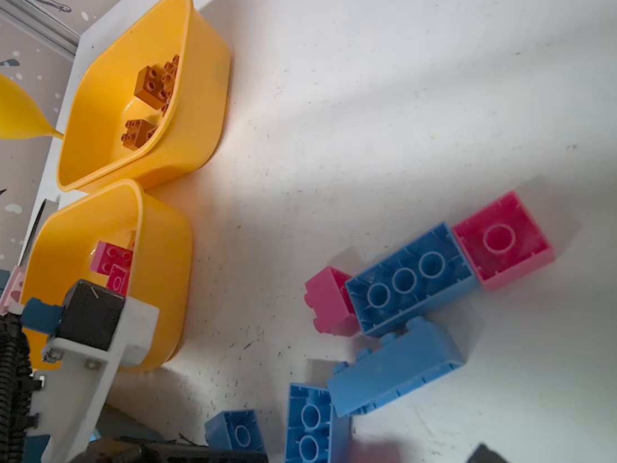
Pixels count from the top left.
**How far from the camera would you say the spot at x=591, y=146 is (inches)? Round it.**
8

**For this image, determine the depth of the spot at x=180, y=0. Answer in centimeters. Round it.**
36

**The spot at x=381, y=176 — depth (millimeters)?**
255

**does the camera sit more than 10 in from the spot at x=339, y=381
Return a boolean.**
false

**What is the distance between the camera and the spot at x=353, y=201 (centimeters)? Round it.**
26

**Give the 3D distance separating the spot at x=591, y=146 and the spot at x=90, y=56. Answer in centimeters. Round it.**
79

